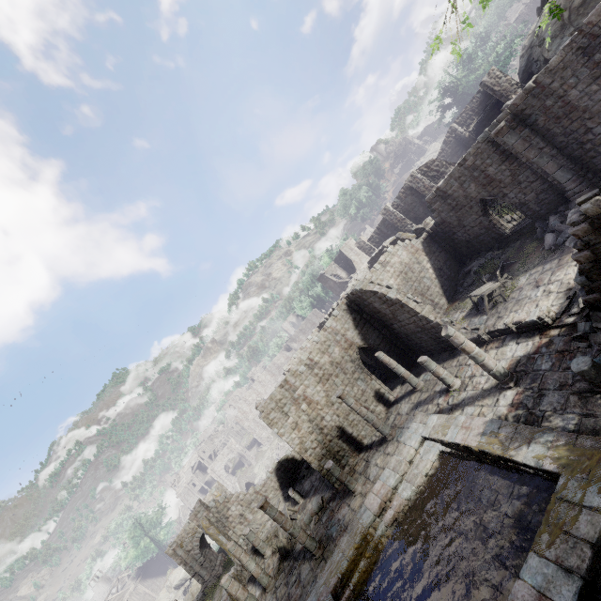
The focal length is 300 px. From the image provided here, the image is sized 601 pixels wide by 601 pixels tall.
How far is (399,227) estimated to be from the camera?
3409cm

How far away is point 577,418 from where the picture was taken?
8.88 m

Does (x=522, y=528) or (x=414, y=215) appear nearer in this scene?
(x=522, y=528)

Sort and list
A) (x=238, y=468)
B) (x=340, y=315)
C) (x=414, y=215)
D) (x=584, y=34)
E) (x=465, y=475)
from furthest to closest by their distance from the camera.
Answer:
(x=238, y=468), (x=414, y=215), (x=340, y=315), (x=584, y=34), (x=465, y=475)

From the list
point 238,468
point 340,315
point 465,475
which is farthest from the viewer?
point 238,468

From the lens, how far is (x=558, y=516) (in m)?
7.21

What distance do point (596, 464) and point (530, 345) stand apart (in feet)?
20.8

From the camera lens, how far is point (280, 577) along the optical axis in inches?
683

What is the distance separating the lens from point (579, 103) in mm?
13977

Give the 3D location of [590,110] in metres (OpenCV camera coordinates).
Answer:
(13.41, -8.80, 13.91)

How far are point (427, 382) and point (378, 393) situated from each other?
384 cm

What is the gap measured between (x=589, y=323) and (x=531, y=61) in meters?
33.0

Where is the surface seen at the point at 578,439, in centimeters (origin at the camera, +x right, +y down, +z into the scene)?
(756, 376, 816)

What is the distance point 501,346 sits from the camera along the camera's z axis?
47.1ft

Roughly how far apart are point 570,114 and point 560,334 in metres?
11.1

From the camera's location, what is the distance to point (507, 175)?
18203 millimetres

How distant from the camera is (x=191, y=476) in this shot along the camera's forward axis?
66.2 m

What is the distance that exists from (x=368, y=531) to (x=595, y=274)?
516 inches

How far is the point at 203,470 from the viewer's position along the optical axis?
7144 cm

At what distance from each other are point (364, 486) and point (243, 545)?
15623mm

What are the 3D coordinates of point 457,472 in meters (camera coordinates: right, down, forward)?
(6.13, 6.72, 11.71)

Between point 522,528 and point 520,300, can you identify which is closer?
point 522,528
